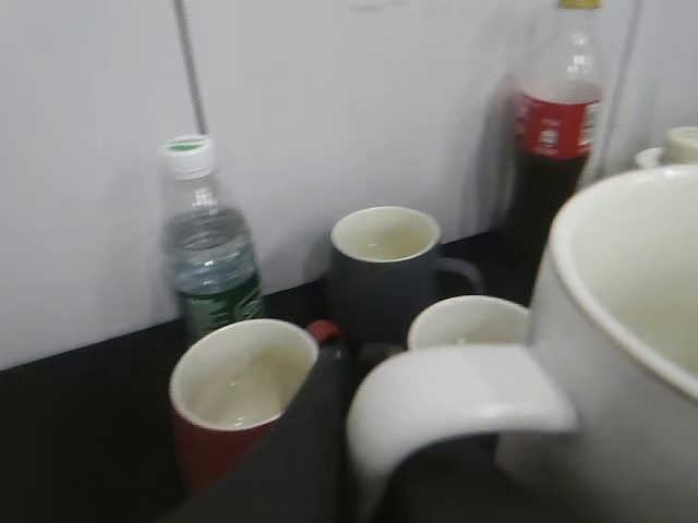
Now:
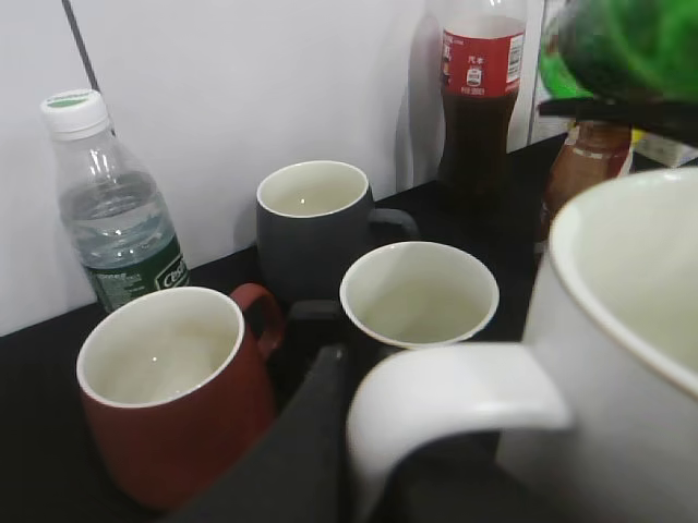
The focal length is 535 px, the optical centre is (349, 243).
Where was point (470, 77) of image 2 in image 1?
[543, 138]
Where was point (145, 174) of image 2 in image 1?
[238, 211]
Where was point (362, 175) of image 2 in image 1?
[432, 225]
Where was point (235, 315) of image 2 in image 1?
[309, 350]
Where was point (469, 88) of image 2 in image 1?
[541, 148]
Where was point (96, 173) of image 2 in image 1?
[197, 209]
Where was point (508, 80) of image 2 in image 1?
[581, 143]
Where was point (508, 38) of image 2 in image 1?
[584, 105]
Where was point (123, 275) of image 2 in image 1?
[210, 301]
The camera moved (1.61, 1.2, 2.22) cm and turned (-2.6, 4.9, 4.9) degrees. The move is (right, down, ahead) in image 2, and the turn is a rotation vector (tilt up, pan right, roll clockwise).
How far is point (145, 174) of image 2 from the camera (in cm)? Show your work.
In image 1: (238, 211)
Lens distortion: small
Without the rotation = (238, 211) rotated by (2.6, -4.9, -4.9) degrees = (185, 197)
Parallax in x = 185 - 145 = 40 px
Pixels from centre = 185 - 349 = -164 px
Depth = (focal length × move right - pixels from centre × move ahead) / parallax = (535 × 1.61 - (-164) × 2.22) / 40 = (861.35 - (-364.08)) / 40 = 1225.43 / 40 = 30.6 cm
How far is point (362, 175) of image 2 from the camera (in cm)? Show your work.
In image 1: (432, 225)
Lens distortion: small
Without the rotation = (432, 225) rotated by (2.6, -4.9, -4.9) degrees = (383, 196)
Parallax in x = 383 - 362 = 21 px
Pixels from centre = 383 - 349 = 34 px
Depth = (focal length × move right - pixels from centre × move ahead) / parallax = (535 × 1.61 - 34 × 2.22) / 21 = (861.35 - 75.48) / 21 = 785.87 / 21 = 37.4 cm
